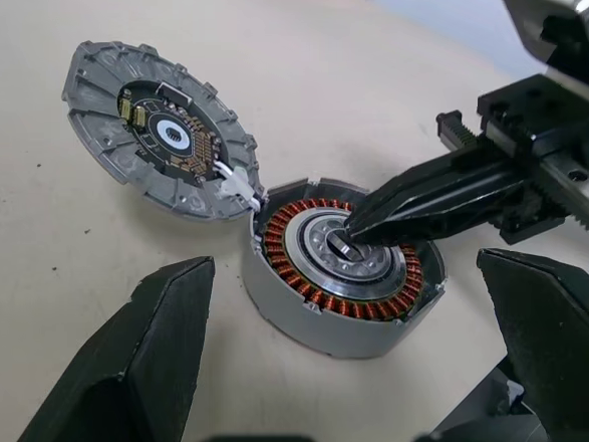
What distance separates the motor housing near column 344, row 274 from the camera? Use centimeters. Digits only.
15.7

Any idea how far the motor housing near column 344, row 274 is from the spot at column 369, row 413? Use centimeters. Digits only.
5.3

In terms of depth, which comes first from the camera: the spot at column 207, row 88 or the spot at column 369, row 413?
spot at column 369, row 413

Is the separation between the spot at column 537, row 223 and the camera under 20 cm? Yes or no?
yes

How far does the spot at column 145, row 310 sit from the spot at column 537, row 223? Use centimeters. Digits only.
16.3

I'm wondering how far the spot at column 101, row 329 is from the spot at column 455, row 366. Use centimeters. Digits only.
16.0

